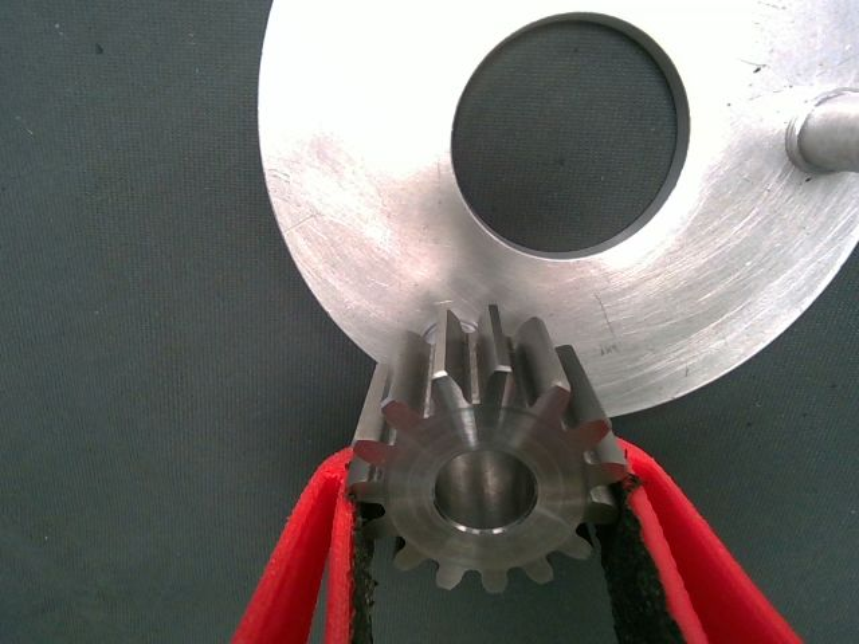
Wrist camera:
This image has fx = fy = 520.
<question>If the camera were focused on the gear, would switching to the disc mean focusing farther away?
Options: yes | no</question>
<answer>yes</answer>
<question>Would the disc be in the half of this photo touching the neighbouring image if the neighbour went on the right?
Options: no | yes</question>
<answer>yes</answer>
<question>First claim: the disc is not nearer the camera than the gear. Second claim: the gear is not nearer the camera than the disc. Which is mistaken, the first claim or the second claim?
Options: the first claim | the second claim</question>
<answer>the second claim</answer>
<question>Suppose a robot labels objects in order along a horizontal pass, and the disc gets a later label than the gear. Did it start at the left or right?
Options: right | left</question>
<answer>left</answer>
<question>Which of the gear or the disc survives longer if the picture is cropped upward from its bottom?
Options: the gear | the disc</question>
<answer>the disc</answer>
